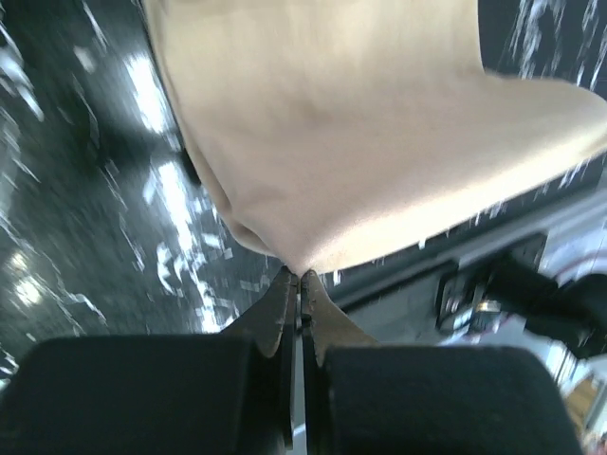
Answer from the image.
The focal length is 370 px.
Operator: Kindly provide the distance between the spot at pixel (301,106) and the spot at pixel (451,353). [inches] No need to be exact. Just the number.
Robot: 9
Operator: farther from camera: the spot at pixel (301,106) than the spot at pixel (371,209)?
Robot: Yes.
Operator: From where this photo was taken, how far away is the spot at pixel (395,175)? [inches] No need to be exact. Just the number.
Robot: 7
Operator: Report the depth value at the spot at pixel (470,303). [inches] No need to be exact. Just the number.
Robot: 18
Operator: How far from the camera would you say the spot at pixel (77,313) is? [inches] No need to be exact. Just the number.
Robot: 9
